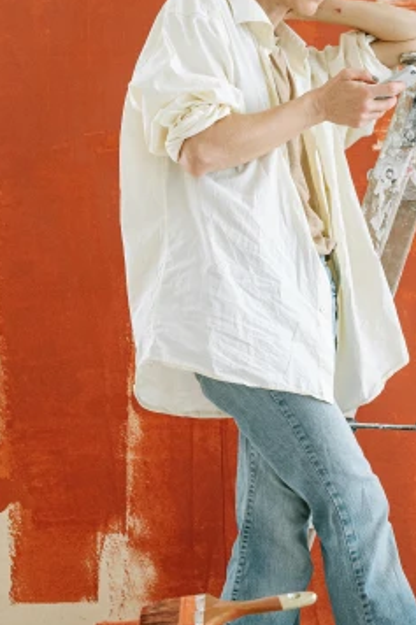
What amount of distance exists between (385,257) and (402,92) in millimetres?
382

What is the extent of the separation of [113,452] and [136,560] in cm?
21

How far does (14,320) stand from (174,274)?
0.73m

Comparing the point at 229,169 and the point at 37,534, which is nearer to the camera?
the point at 229,169

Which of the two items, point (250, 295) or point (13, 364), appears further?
point (13, 364)

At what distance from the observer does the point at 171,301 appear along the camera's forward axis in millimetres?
2196

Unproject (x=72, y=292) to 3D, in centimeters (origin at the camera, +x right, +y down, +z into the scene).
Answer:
(-26, -4, 287)

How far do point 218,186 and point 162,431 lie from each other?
2.61 ft

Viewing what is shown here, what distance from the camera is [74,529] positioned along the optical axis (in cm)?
284

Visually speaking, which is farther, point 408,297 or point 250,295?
point 408,297

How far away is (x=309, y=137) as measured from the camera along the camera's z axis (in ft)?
7.86

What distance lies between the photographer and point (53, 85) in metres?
2.88

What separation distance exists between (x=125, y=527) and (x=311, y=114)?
103 cm

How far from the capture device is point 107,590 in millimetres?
2836

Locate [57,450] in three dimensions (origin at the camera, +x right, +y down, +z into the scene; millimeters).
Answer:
(-290, 265, 2847)

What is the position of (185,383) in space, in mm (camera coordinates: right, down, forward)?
(-36, 112, 2341)

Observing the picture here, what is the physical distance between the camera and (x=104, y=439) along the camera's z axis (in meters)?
2.86

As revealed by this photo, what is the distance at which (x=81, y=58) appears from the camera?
114 inches

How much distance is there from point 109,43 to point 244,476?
98cm

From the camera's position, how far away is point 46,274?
286 cm

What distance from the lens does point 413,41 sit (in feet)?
8.49
